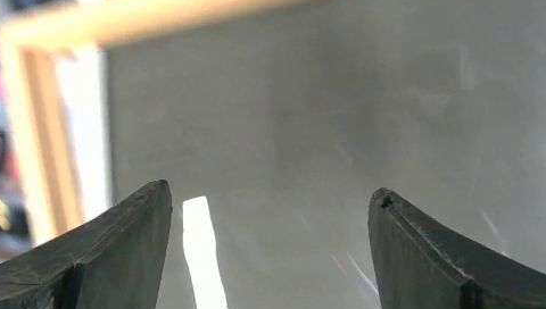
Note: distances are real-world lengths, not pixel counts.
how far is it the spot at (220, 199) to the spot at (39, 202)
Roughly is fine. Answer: approximately 0.11 m
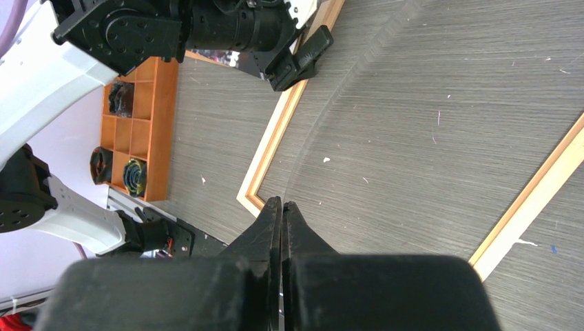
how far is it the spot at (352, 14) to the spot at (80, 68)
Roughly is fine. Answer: approximately 0.33 m
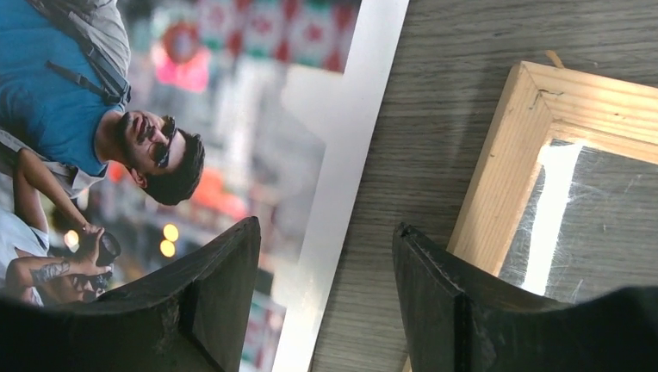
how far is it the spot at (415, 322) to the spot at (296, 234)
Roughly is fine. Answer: approximately 0.07 m
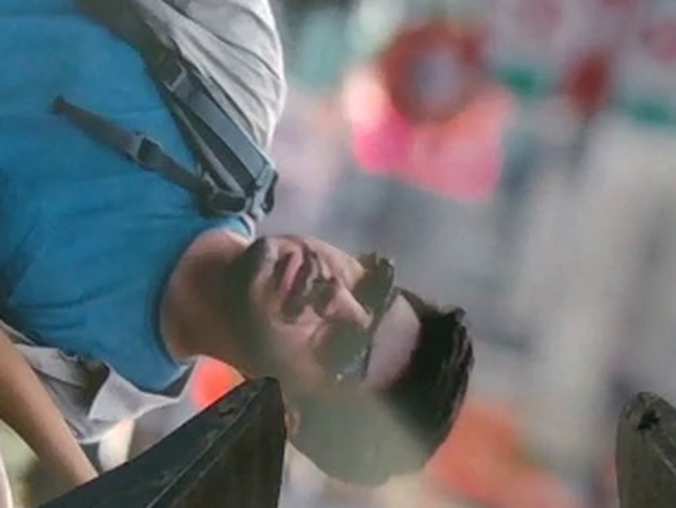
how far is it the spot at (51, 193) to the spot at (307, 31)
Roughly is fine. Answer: approximately 0.06 m
